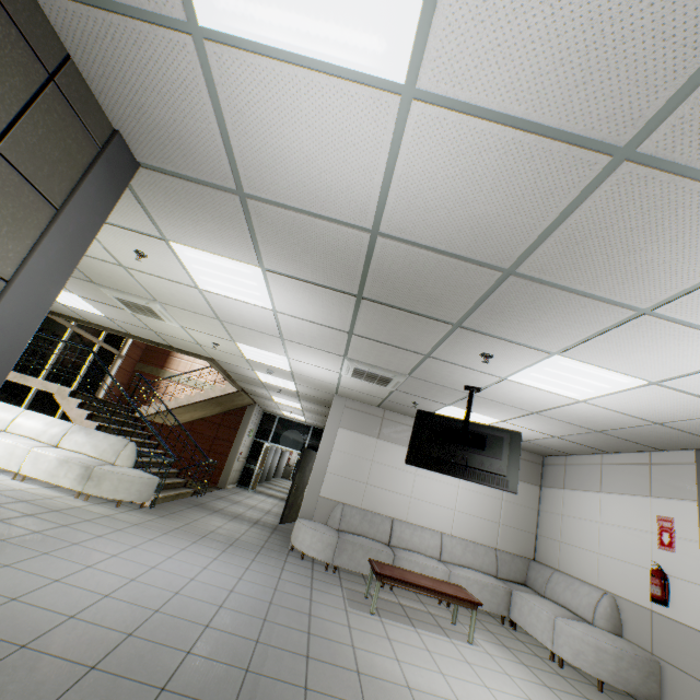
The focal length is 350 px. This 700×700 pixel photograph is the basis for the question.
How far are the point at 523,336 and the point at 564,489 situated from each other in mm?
5613

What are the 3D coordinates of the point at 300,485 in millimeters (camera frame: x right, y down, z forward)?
(-1426, 3871, 10031)

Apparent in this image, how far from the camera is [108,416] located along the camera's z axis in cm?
838

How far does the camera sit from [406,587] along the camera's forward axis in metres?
5.03

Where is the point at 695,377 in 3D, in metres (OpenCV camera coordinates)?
(3.08, 0.25, 3.13)

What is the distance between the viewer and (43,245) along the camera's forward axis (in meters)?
1.99

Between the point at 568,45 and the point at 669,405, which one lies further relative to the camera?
the point at 669,405

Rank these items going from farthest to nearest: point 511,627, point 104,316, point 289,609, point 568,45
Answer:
point 104,316 > point 511,627 > point 289,609 > point 568,45

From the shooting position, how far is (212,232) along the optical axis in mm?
3105

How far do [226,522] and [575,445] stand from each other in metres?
7.30

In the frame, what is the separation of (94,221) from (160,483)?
264 inches

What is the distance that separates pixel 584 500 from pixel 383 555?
3905mm

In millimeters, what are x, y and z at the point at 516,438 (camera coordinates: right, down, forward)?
(2359, 1245, 4949)

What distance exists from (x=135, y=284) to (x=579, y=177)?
17.3 ft

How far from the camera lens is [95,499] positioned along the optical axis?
649 centimetres

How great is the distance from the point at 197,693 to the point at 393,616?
11.2ft

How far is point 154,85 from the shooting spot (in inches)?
74.7

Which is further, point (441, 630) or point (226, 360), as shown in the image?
point (226, 360)

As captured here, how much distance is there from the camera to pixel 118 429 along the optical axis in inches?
329

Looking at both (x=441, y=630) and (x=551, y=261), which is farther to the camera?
(x=441, y=630)

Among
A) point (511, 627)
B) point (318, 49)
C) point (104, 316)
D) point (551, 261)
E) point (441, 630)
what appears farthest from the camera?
point (104, 316)

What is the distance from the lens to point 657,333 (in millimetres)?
2680

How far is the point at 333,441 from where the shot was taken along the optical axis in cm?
782
